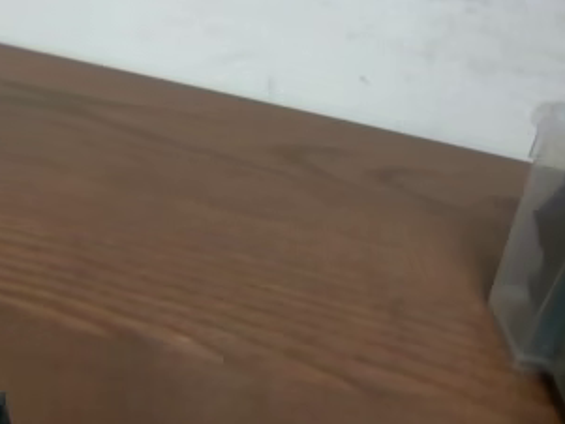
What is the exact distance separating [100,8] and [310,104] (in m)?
0.225

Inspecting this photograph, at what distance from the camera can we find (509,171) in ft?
1.945

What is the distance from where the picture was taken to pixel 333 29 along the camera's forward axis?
1.888 ft

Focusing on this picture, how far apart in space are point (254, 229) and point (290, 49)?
23.5 cm

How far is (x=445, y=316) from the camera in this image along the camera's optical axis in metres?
0.389

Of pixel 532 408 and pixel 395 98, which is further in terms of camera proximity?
pixel 395 98

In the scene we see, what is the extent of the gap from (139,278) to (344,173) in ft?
0.734

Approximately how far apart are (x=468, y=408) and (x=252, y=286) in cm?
14.2

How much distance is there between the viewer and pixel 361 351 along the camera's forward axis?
1.143 feet

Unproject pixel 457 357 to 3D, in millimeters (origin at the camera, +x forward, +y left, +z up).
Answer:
(359, -103, -86)

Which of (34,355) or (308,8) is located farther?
(308,8)

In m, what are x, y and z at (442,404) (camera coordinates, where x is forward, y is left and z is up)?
(0.326, -0.085, -0.103)

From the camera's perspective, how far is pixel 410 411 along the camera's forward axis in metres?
0.318

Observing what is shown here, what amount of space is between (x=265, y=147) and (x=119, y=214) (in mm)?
166

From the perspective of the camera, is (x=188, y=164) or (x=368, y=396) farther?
(x=188, y=164)

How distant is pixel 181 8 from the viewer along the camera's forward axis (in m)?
0.581

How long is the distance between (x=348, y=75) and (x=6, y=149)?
318mm

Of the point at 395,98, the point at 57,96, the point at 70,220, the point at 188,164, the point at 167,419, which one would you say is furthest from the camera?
the point at 395,98

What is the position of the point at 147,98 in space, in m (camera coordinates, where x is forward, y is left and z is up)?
(0.573, 0.127, 0.107)

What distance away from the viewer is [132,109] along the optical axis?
0.549 meters

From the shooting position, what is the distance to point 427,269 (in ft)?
1.407

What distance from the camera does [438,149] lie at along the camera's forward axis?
0.603 meters

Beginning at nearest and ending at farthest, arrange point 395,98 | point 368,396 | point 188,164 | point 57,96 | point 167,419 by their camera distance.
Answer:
point 167,419
point 368,396
point 188,164
point 57,96
point 395,98
